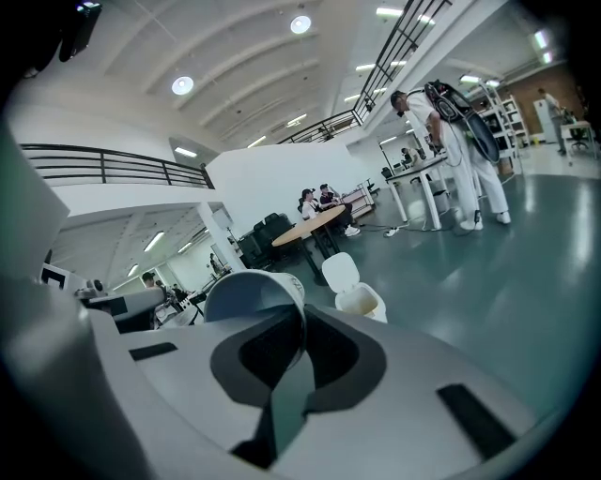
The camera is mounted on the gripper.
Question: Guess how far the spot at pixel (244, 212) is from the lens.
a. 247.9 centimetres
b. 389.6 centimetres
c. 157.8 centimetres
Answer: b.

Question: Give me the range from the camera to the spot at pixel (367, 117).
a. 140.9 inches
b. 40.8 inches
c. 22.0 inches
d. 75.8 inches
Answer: a.

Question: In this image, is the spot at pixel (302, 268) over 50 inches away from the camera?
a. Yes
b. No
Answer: a.

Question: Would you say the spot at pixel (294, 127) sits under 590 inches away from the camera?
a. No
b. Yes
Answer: b.

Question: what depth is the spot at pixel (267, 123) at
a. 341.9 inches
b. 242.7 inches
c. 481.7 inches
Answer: b.

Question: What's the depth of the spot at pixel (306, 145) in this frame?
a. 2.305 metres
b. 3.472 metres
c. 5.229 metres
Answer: b.

